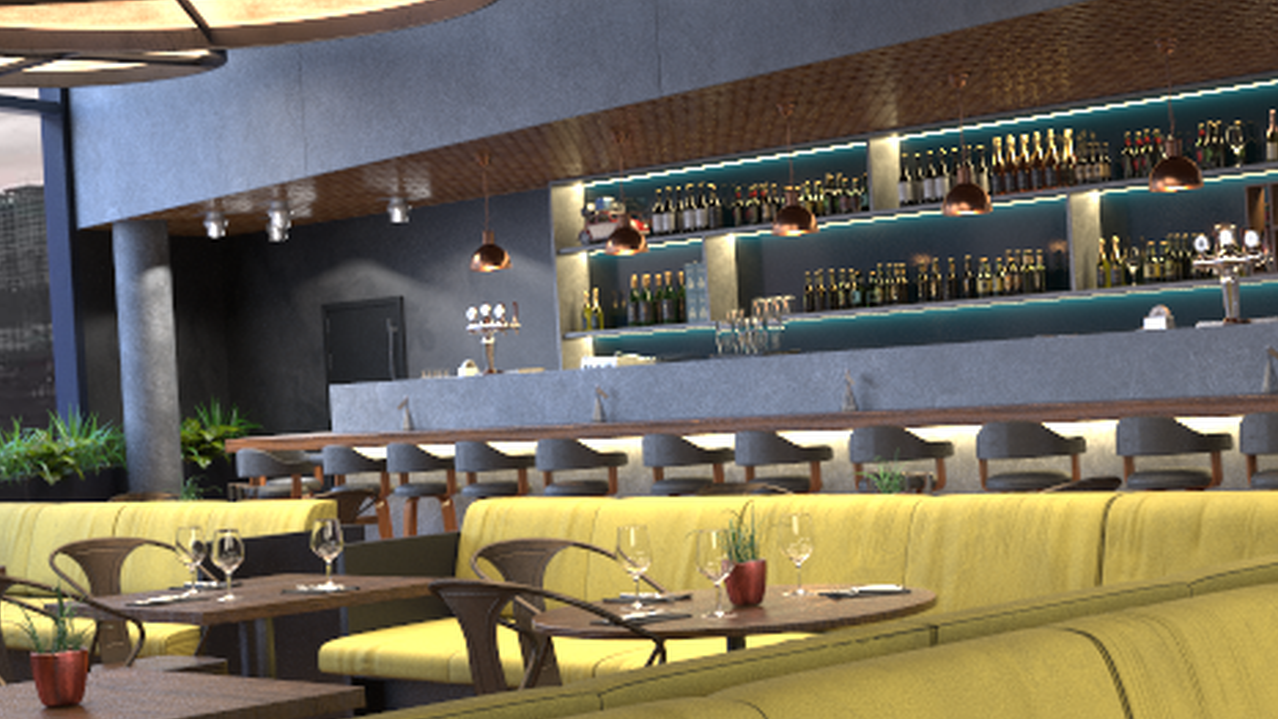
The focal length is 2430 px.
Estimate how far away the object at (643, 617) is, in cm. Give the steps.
Endpoints: (604, 613), (691, 617)
True size ≈ 20.9 cm
Size in pixels = sqrt((691 - 604)^2 + (617 - 613)^2) = 87 px
Distance = focal length * true size / size in pixels = 2430 * 20.9 / 87 = 583.8 cm
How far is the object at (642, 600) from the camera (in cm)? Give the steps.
Endpoints: (602, 600), (692, 600)
True size ≈ 23.4 cm
Size in pixels = 692 - 602 = 90 px
Distance = focal length * true size / size in pixels = 2430 * 23.4 / 90 = 631.8 cm
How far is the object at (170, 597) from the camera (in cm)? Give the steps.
Endpoints: (127, 602), (205, 592)
True size ≈ 23.2 cm
Size in pixels = sqrt((205 - 127)^2 + (602 - 592)^2) = 79 px
Distance = focal length * true size / size in pixels = 2430 * 23.2 / 79 = 713.6 cm
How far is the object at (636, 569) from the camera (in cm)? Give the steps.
Endpoints: (631, 524), (636, 608)
True size ≈ 21.1 cm
Size in pixels = sqrt((636 - 631)^2 + (608 - 524)^2) = 84 px
Distance = focal length * true size / size in pixels = 2430 * 21.1 / 84 = 610.4 cm
